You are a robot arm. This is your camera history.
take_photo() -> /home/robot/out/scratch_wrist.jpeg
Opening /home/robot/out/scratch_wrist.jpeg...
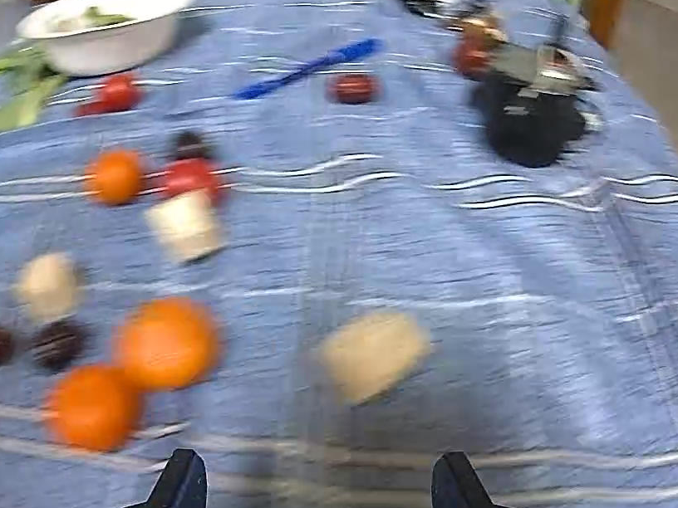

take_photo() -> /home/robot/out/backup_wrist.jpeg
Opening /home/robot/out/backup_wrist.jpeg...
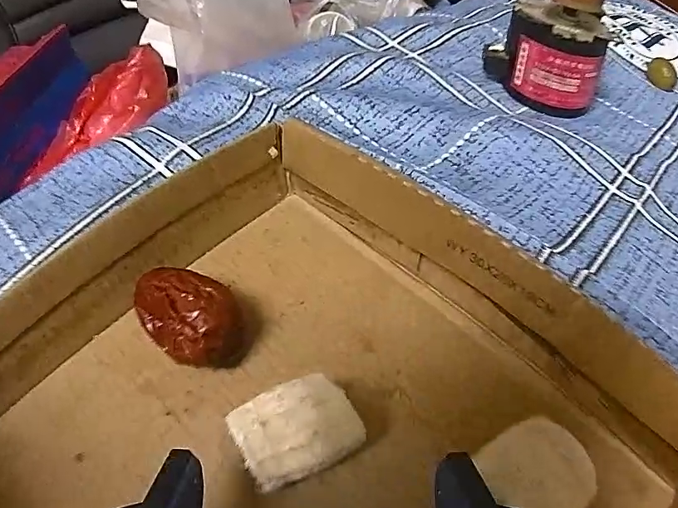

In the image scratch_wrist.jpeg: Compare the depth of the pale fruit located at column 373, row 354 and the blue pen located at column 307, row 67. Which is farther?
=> blue pen
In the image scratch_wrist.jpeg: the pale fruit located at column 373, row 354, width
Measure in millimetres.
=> 38
